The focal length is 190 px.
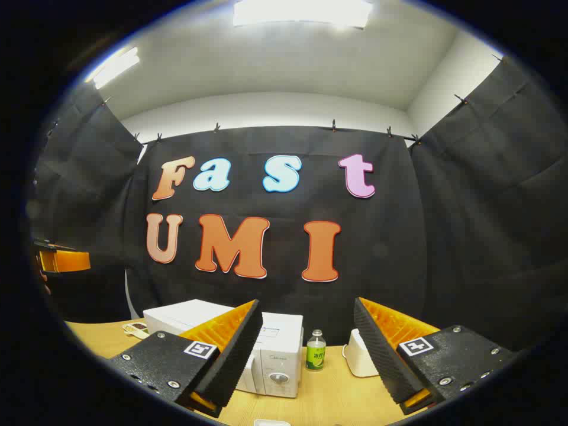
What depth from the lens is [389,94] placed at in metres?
1.41

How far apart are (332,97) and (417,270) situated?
79.31 inches

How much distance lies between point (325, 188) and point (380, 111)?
5.110ft

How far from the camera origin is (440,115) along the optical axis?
39.03 inches

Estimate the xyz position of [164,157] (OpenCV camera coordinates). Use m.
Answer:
(-0.798, -0.411, 1.008)

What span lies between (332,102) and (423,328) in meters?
2.14

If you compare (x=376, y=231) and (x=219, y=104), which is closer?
(x=376, y=231)

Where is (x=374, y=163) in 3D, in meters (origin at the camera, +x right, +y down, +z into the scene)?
(0.455, -0.293, 0.853)

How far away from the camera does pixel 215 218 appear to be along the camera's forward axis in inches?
33.11

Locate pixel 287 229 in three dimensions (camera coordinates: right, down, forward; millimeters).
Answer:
(16, 81, 789)

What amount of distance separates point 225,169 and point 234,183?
0.368 ft

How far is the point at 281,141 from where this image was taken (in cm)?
94.4

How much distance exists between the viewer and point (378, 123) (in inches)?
58.45

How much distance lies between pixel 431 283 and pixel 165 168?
1609mm

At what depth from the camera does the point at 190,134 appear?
41.27 inches

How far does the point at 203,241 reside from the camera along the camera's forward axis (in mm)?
814

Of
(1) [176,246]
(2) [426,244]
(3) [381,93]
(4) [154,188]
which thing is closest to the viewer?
(2) [426,244]

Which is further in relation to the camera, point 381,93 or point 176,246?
point 381,93

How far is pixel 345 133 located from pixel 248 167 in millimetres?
575

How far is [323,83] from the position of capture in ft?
4.89

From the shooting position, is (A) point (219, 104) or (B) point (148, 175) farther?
(A) point (219, 104)

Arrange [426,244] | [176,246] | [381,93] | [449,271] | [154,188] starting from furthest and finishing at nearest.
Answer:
[381,93]
[154,188]
[176,246]
[426,244]
[449,271]

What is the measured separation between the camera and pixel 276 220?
0.81m
